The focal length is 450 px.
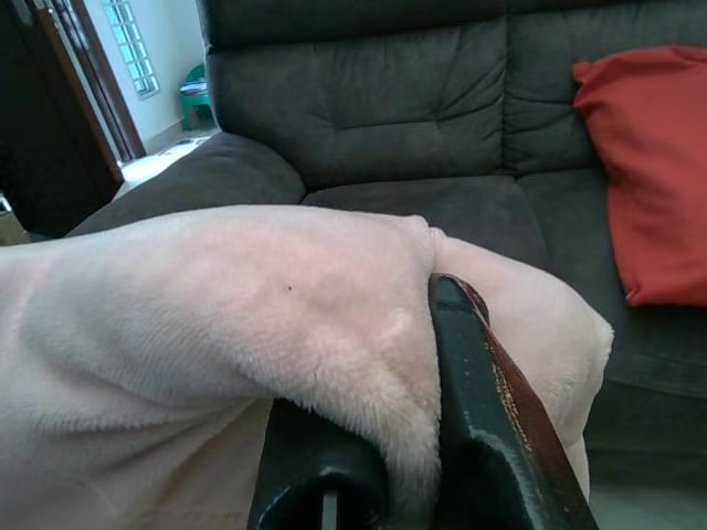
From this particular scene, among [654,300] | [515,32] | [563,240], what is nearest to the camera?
[654,300]

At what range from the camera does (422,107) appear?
946 millimetres

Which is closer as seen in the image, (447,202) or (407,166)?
(447,202)

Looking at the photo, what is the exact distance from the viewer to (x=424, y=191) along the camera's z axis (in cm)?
88.5

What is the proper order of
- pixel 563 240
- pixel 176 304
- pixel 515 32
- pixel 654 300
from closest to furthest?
pixel 176 304, pixel 654 300, pixel 563 240, pixel 515 32

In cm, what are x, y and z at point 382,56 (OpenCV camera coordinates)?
(6.4, -41.5, 93.7)

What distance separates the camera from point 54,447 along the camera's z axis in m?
0.084

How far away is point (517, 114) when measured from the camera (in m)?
0.938

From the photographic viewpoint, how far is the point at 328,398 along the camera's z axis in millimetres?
55

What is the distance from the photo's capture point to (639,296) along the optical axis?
0.548m

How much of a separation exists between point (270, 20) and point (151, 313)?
3.351 feet

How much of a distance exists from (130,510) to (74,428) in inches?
1.15

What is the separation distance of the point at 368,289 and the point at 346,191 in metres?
0.899

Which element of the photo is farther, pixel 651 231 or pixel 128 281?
pixel 651 231

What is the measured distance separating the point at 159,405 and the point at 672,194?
2.360ft

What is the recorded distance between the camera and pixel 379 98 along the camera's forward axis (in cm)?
94.7

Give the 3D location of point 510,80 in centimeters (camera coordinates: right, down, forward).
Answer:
(33.3, -36.5, 93.2)

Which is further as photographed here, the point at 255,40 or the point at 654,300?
the point at 255,40

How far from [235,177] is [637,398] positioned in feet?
2.423

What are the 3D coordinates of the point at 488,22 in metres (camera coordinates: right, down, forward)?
(0.283, -0.480, 0.922)

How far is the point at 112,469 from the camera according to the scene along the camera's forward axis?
0.090 meters

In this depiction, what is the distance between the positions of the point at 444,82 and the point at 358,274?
3.161 feet

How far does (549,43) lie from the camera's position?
0.902 metres
